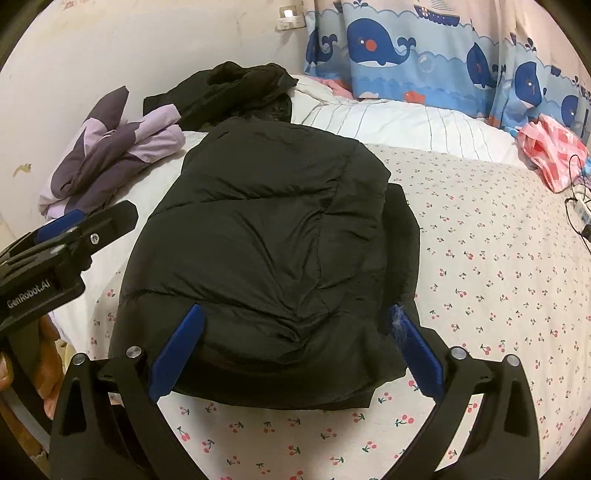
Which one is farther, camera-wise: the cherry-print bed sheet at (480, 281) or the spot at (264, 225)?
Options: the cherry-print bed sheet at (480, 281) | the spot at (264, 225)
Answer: the cherry-print bed sheet at (480, 281)
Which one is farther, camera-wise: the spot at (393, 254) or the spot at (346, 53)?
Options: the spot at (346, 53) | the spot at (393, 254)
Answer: the spot at (346, 53)
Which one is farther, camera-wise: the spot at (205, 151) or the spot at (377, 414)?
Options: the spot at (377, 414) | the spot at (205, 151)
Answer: the spot at (205, 151)
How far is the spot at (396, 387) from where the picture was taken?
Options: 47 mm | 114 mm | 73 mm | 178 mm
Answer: 178 mm
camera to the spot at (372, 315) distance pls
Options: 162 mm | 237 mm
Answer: 162 mm
